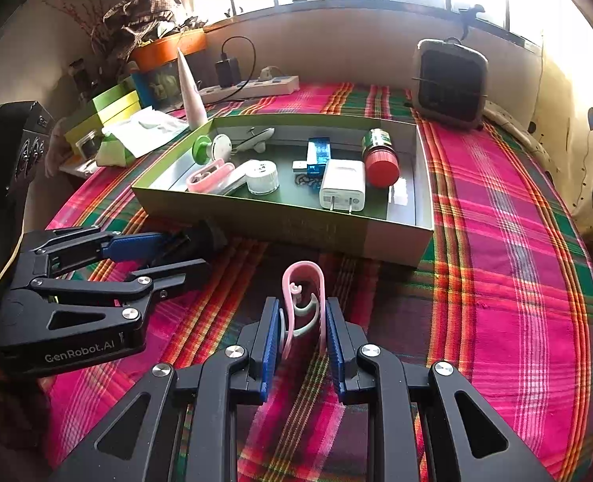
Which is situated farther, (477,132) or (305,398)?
(477,132)

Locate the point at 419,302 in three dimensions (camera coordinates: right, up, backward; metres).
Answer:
(0.072, -0.036, -0.126)

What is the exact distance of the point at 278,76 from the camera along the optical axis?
0.465 metres

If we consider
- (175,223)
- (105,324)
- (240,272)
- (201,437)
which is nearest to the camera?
(201,437)

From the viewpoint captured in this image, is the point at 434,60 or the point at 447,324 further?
the point at 434,60

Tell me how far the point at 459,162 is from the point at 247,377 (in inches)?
11.05

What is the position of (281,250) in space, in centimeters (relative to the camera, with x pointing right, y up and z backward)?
(-1.0, -0.6, -16.3)

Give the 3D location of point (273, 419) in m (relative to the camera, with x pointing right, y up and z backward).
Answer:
(-0.012, -0.086, -0.095)

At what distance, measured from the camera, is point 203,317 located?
0.447 ft

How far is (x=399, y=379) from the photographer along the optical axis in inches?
2.41

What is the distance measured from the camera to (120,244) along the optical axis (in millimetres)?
137

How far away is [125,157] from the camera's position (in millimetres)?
291

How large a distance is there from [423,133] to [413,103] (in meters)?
0.089

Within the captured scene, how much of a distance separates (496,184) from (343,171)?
0.180 meters

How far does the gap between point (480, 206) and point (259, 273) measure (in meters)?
0.196

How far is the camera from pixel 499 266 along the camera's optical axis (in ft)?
0.428

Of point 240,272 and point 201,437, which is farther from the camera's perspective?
point 240,272

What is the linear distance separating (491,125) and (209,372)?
528 millimetres

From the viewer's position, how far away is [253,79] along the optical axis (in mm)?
570

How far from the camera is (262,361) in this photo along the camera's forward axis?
0.074 m

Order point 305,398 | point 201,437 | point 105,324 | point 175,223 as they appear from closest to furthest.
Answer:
point 201,437 < point 105,324 < point 305,398 < point 175,223

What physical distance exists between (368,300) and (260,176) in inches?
4.89

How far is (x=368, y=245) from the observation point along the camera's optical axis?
0.459ft
